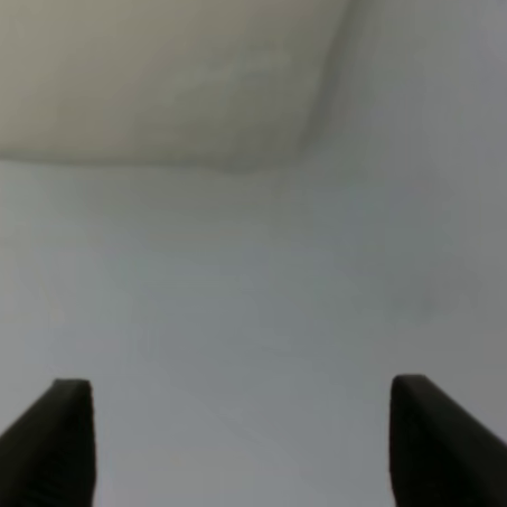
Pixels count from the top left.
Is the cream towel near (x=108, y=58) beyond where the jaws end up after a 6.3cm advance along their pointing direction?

yes

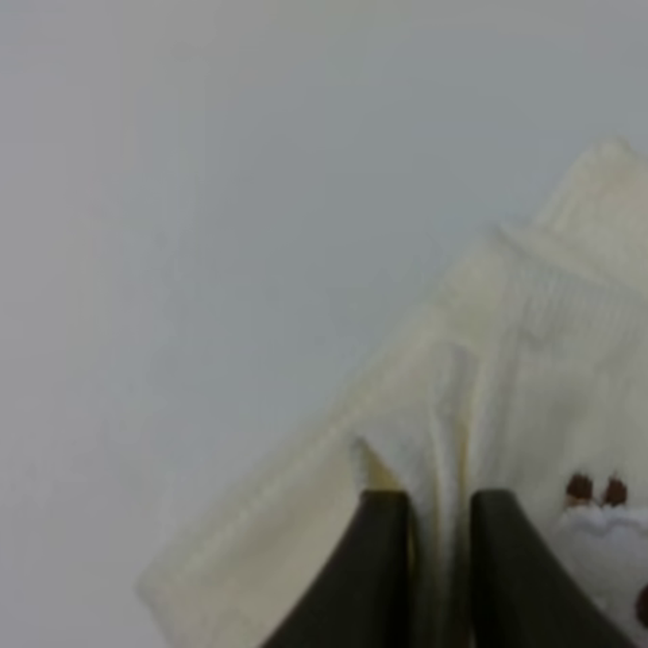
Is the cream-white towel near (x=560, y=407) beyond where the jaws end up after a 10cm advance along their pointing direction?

no

